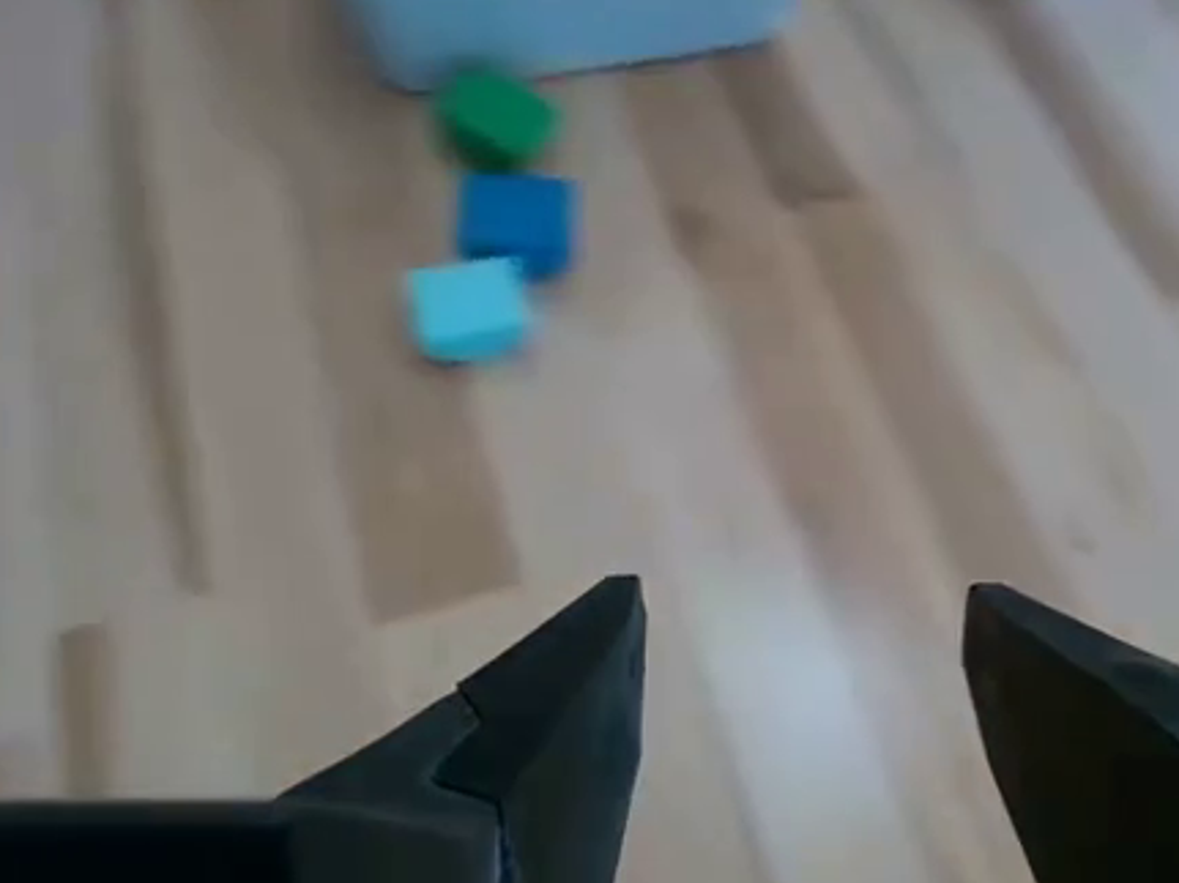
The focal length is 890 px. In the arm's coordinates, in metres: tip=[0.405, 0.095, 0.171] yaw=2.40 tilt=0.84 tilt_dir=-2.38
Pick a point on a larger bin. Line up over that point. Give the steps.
Larger bin: pixel (564, 15)
Going straight down, the gripper lands at: (716, 791)
Gap right in the image ≈ -0.062 m
Gap up in the image ≈ 0.270 m
Image right, in the arm's axes = (cos(yaw), sin(yaw)) = (cos(2.40), sin(2.40)) = (-0.737, 0.675)
Image up, in the arm's axes = (-sin(yaw), cos(yaw)) = (-0.675, -0.737)
Move = gap right * image right + gap up * image up = -0.062 * (-0.737, 0.675) + 0.270 * (-0.675, -0.737) = (-0.137, -0.241) m
Goal = tip + move = (0.405, 0.095) + (-0.137, -0.241) = (0.268, -0.146) m
Distance to move = sqrt((-0.137)^2 + (-0.241)^2) = 0.277 m
Already lined up (within 0.02 m)? 0.277 >= 0.02, so no
